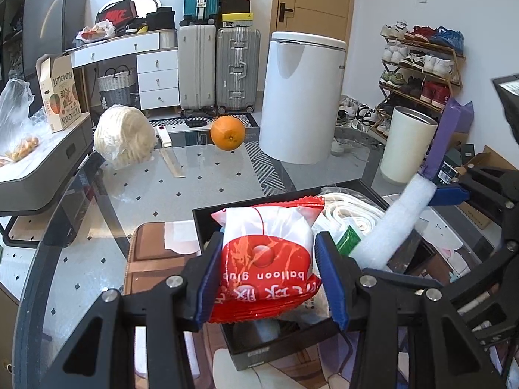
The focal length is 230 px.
| the white appliance at pixel [305, 65] breadth | 13cm |
| camera depth of the white appliance at pixel [305, 65] | 32cm |
| distance from the white appliance at pixel [305, 65] to the black box at pixel [295, 338] | 34cm |
